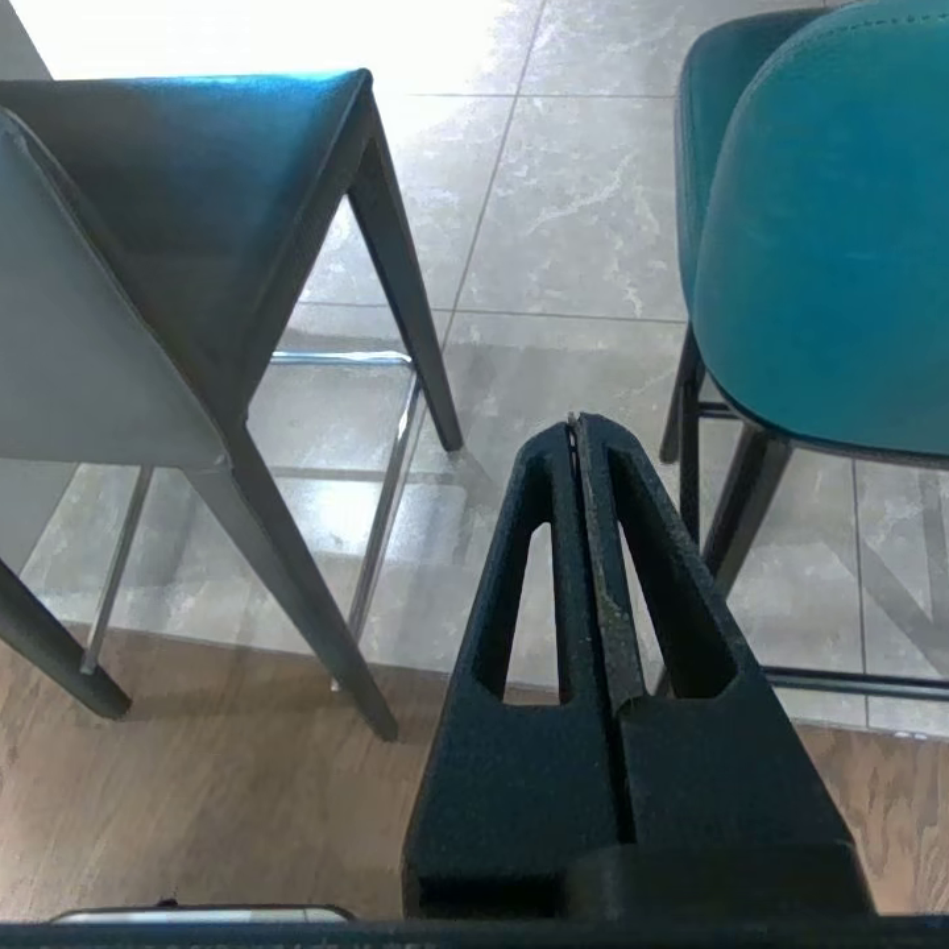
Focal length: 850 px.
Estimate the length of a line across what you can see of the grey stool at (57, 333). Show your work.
Real span ≈ 61.4 cm
Edges: (50, 82), (69, 691)
Span in the image = √((69 − 50)² + (691 − 82)²) = 609 px
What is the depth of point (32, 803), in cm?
97.1
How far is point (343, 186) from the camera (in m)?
0.699
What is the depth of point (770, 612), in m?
0.995
